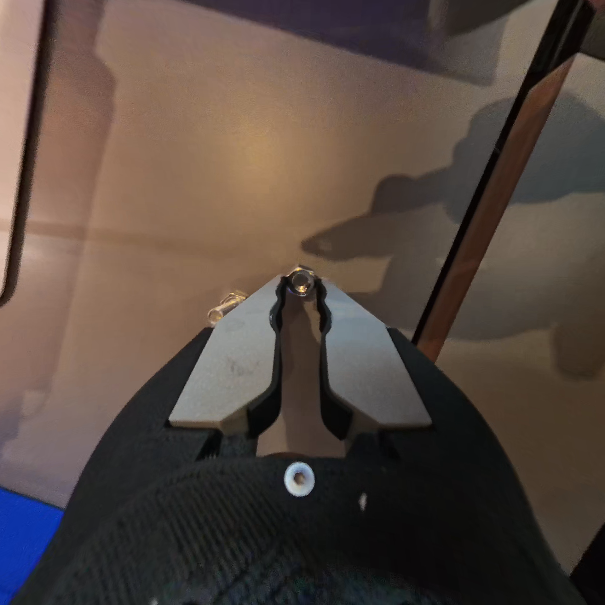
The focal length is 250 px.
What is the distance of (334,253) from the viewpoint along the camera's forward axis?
162 millimetres

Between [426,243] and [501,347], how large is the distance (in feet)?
0.278

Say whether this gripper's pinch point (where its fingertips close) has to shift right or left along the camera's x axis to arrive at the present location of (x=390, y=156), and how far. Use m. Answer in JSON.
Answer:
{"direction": "right", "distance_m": 0.053}

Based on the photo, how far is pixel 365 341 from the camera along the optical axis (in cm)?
8.9

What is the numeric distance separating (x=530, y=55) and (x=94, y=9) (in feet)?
0.803

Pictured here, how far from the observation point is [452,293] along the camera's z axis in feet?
0.534

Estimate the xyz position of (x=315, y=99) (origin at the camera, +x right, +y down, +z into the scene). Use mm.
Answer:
(7, -118, 147)

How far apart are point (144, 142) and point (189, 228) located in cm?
5.7

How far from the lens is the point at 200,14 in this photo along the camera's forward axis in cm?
14.3

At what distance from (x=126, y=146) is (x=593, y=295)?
303 mm

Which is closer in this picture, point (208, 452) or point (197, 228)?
point (208, 452)

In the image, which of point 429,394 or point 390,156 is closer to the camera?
point 429,394

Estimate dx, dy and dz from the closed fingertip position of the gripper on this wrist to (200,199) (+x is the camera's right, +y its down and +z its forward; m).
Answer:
(-0.064, -0.050, 0.008)

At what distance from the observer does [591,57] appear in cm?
13.7

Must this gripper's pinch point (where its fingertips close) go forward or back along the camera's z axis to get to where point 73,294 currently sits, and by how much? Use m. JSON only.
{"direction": "forward", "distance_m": 0.022}

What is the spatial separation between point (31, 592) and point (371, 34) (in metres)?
0.233

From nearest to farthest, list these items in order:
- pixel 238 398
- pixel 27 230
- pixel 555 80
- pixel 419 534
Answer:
pixel 419 534 < pixel 238 398 < pixel 555 80 < pixel 27 230

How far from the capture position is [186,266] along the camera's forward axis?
0.550ft

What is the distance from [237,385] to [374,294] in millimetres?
116

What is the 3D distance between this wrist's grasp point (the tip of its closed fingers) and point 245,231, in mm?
48

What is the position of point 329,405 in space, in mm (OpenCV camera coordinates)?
(8, 30, 73)

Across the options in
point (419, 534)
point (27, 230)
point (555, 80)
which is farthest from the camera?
point (27, 230)

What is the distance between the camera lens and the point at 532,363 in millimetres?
166

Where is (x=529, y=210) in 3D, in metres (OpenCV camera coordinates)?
(0.135, -0.055, 0.151)

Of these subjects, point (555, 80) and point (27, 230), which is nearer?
point (555, 80)

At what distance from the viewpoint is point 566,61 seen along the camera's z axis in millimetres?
140

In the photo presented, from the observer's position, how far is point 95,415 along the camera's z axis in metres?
0.189
